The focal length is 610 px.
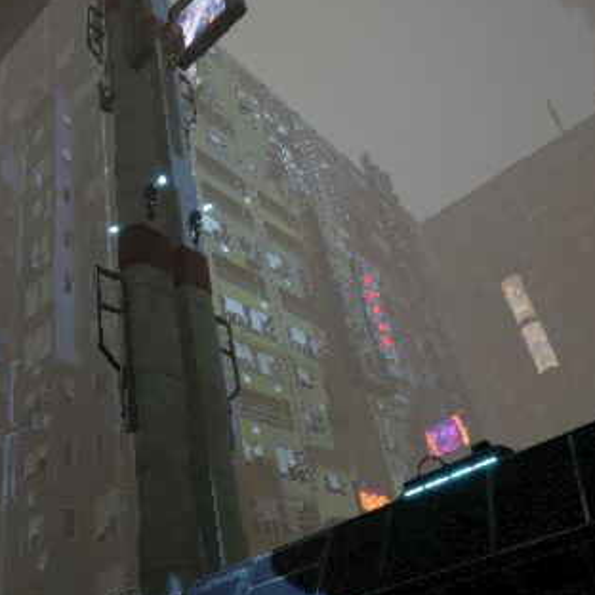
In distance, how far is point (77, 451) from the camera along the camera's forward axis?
26.2 m

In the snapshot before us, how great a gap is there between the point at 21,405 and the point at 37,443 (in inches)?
110

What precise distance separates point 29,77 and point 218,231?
2051 centimetres

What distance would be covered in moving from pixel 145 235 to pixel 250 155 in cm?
3632

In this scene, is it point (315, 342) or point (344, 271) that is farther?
point (344, 271)

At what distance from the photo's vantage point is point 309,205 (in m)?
53.3

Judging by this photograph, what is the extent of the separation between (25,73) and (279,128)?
20.7m

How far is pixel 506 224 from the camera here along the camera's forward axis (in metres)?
72.0

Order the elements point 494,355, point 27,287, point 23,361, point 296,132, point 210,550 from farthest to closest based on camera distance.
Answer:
point 494,355
point 296,132
point 27,287
point 23,361
point 210,550

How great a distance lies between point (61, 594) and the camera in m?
22.5

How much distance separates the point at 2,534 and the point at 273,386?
15408 millimetres

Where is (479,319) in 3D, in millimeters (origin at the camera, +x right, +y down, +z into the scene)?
(21213, 2712, 69832)

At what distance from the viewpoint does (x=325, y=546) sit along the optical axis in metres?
5.28

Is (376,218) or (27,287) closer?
(27,287)

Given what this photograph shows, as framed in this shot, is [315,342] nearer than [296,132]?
Yes

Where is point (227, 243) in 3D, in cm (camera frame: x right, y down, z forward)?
(-431, -331, 3922)

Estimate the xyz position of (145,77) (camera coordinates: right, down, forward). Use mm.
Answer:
(-3994, -5803, 16942)

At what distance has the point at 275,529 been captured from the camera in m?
29.0

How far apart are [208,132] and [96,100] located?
8938 millimetres

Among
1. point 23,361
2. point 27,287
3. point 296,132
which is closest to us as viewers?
point 23,361

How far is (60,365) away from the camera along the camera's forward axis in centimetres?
2792

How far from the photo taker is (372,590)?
14.5 ft

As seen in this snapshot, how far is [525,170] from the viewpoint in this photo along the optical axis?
71.3 metres
